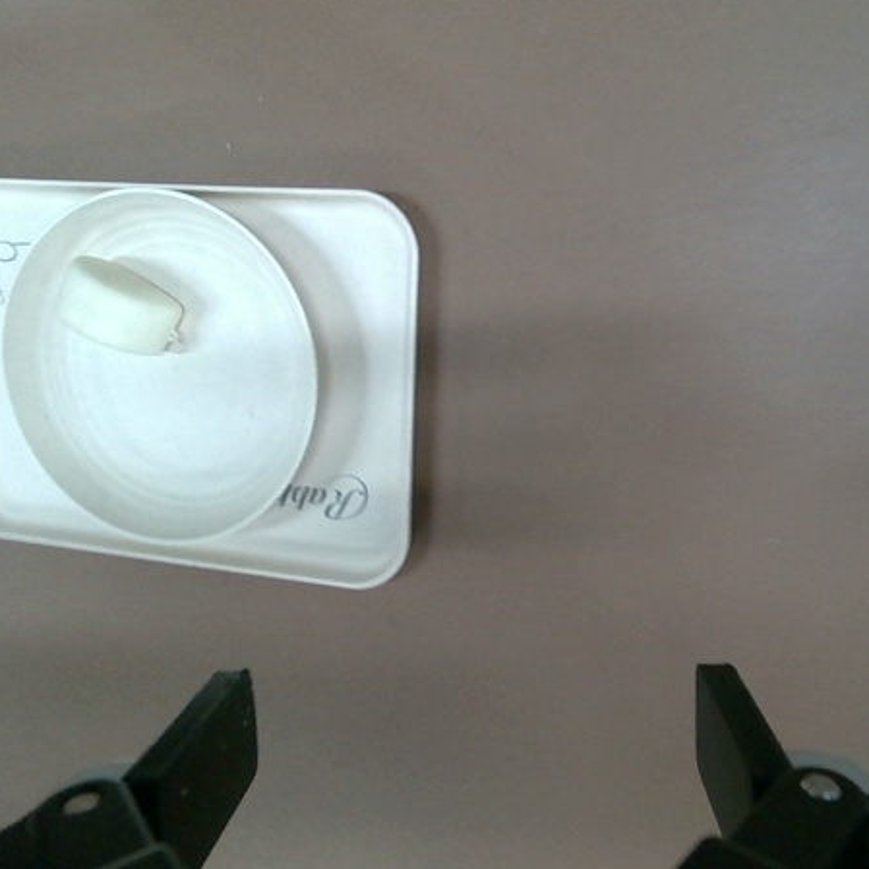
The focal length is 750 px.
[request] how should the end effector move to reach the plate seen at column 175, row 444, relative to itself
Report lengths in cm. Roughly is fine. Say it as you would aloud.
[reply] Nineteen centimetres left; one centimetre up; twenty-eight centimetres forward
